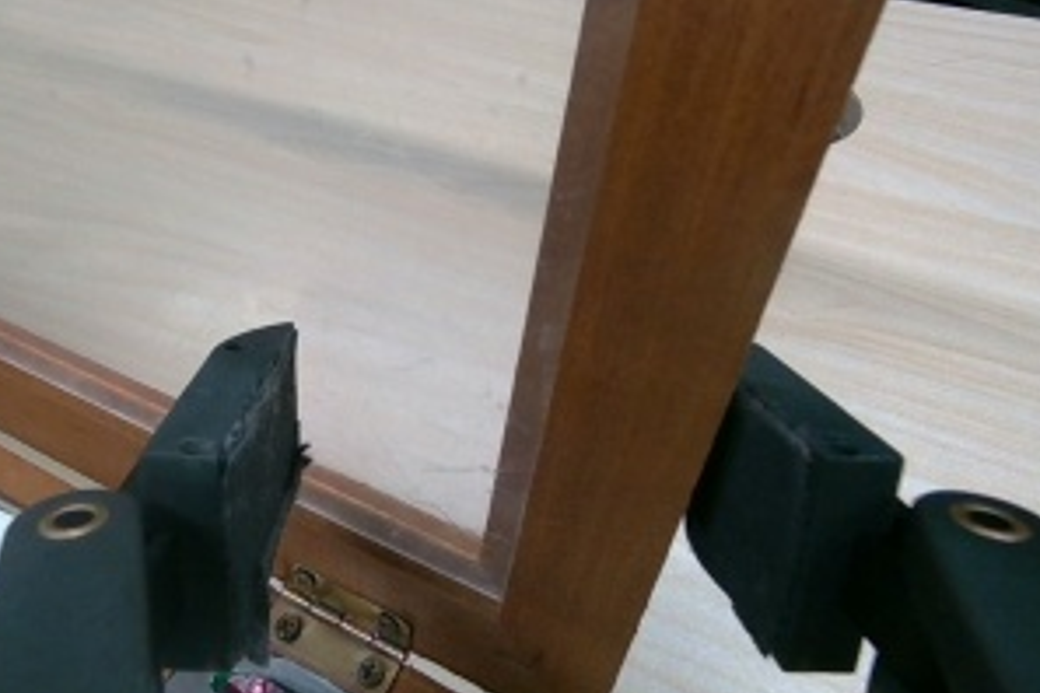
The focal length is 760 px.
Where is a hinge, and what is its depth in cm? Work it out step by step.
Location: (337, 635)
Edge pixels: (316, 665), (356, 595)
Span in pixels = sqrt((356 - 316)^2 + (665 - 595)^2) = 81 px
True span ≈ 1.3 cm
Distance = focal length * true span / span in pixels = 760 * 1.3 / 81 = 12.2 cm
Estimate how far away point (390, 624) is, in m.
0.126
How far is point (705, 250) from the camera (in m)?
0.060
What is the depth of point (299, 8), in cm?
34.5
